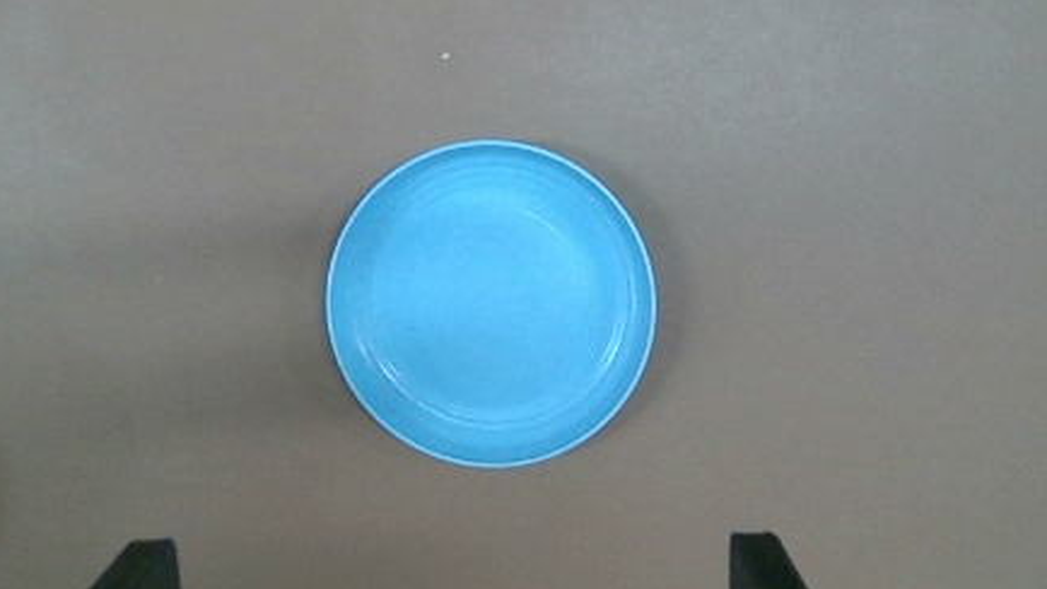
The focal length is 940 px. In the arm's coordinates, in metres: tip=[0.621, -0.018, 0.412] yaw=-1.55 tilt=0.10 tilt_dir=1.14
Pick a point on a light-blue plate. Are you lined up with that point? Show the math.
Light-blue plate: at (493, 286)
Where the gripper would land: (551, 259)
Error right in the picture ≈ -0.036 m
Error up in the picture ≈ -0.016 m
Picture right, in the arm's axes = (cos(yaw), sin(yaw)) = (cos(-1.55), sin(-1.55)) = (0.021, -1.000)
Picture up, in the arm's axes = (-sin(yaw), cos(yaw)) = (1.000, 0.021)
Move = error right × picture right + error up × picture up = -0.036 × (0.021, -1.000) + (-0.016) × (1.000, 0.021) = (-0.017, 0.036) m
Goal = tip + move = (0.621, -0.018) + (-0.017, 0.036) = (0.604, 0.018) m
Distance to move = √((-0.017)² + 0.036²) = 0.040 m
Lined up (within 0.02 m)? 0.040 ≥ 0.02, so no
